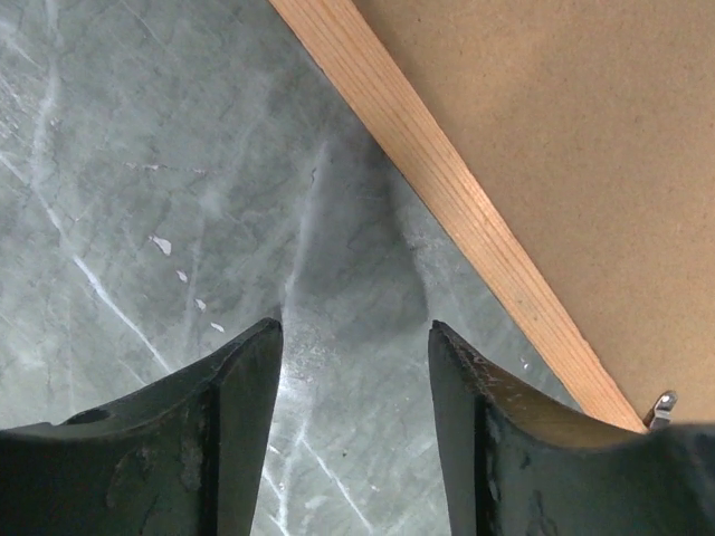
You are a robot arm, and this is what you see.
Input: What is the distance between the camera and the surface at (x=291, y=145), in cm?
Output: 13.2 centimeters
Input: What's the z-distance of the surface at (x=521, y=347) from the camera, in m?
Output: 0.169 meters
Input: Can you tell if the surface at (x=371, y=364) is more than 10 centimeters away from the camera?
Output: Yes
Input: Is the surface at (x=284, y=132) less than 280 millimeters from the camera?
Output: Yes
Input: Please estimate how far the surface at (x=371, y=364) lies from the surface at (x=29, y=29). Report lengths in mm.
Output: 130 millimeters
